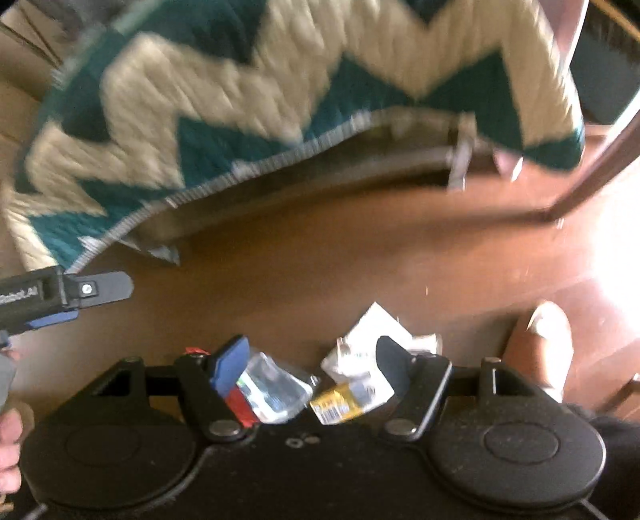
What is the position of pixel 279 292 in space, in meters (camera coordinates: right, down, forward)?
(-0.059, 0.033, 0.484)

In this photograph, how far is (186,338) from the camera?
1.704 ft

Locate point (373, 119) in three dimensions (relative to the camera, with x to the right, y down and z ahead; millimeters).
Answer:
(62, -166, 287)

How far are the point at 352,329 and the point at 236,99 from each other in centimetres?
34.3

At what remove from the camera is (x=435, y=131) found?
355 millimetres

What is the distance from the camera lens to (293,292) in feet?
1.568

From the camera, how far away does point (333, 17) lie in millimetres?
149

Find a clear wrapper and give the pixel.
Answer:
(276, 385)

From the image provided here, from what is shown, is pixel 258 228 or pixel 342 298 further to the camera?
pixel 258 228

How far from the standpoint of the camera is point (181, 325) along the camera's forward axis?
1.735 ft

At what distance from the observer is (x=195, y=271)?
0.547 m

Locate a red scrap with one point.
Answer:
(240,403)

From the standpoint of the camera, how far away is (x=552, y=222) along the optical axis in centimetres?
37.7

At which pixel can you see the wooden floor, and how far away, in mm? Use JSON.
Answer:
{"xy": [359, 260], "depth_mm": 458}

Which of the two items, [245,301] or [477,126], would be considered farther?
[245,301]

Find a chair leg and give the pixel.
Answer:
[592, 168]

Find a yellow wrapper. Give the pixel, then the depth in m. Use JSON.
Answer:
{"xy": [338, 403], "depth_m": 0.381}

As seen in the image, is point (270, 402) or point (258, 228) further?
point (258, 228)

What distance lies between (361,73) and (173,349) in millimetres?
550

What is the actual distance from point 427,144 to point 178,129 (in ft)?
1.024

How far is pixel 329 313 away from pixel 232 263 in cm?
20.2

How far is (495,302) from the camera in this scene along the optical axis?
384mm
